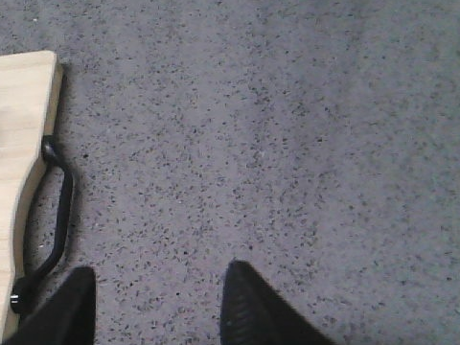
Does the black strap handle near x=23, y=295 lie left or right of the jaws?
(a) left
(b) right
a
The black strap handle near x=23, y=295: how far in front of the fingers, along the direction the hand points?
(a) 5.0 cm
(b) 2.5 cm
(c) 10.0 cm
c
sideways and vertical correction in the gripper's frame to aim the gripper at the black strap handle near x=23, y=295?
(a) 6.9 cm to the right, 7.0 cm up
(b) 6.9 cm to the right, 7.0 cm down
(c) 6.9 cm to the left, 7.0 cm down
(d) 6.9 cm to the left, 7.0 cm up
c
